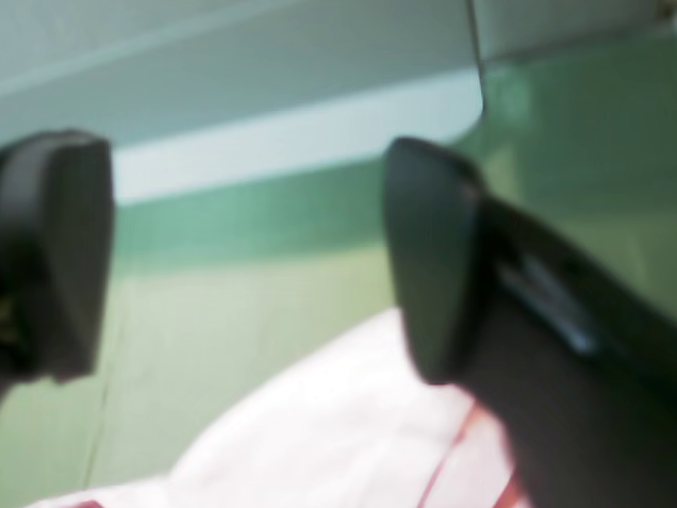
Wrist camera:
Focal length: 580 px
(1) 110 cm — is pixel [244, 129] closer than that to the camera?
Solution: Yes
(2) 60 cm — is pixel [187, 424] closer than that to the camera?
Solution: Yes
(3) 100 cm — is pixel [387, 111] closer than that to the camera?
Solution: Yes
(4) 60 cm — is pixel [17, 11] closer than that to the camera?
Solution: Yes
(5) 100 cm — is pixel [269, 174] closer than that to the camera?
Solution: Yes
(6) 20 cm — is pixel [317, 311] closer than that to the camera?
Solution: No
